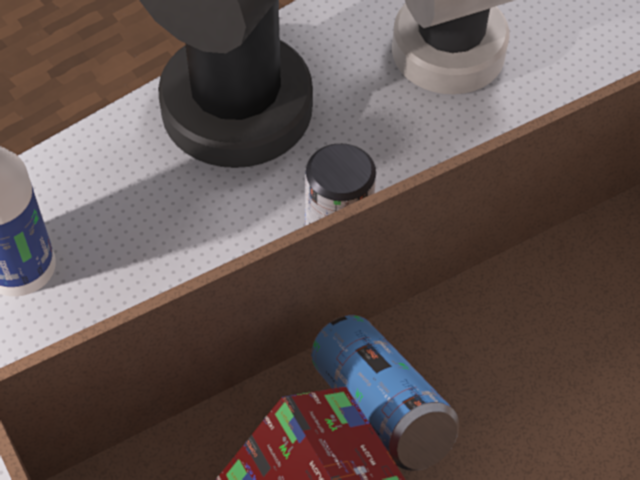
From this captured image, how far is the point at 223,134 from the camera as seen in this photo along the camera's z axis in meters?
1.06

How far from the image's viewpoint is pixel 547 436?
94.5 centimetres

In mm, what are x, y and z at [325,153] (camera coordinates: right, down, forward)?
(4, -65, 925)

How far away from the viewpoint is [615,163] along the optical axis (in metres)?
1.01

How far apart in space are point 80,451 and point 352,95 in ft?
1.36

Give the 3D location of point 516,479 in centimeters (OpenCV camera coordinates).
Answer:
(14.8, 18.0, 92.6)

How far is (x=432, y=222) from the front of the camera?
92.4 centimetres

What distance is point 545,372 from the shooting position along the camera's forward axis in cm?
97.4

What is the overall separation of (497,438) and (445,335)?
0.314 ft

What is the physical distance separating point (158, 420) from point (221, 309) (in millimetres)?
135

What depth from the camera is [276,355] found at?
96.2 centimetres

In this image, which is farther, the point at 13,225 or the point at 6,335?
the point at 6,335

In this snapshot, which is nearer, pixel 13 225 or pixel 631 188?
pixel 13 225

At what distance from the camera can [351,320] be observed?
0.90 m

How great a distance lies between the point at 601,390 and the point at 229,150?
1.207 feet

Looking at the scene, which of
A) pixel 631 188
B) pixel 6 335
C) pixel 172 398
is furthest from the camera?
pixel 631 188

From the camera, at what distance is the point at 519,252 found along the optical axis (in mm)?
1034

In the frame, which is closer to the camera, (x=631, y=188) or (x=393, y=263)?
(x=393, y=263)

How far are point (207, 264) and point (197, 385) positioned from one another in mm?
132

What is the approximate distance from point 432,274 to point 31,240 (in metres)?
0.32

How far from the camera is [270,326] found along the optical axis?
36.14 inches

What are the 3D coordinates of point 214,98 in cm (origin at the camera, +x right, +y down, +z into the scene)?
(-9.0, -12.0, 104.7)

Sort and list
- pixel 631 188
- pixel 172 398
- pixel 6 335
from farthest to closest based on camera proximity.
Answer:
1. pixel 631 188
2. pixel 6 335
3. pixel 172 398
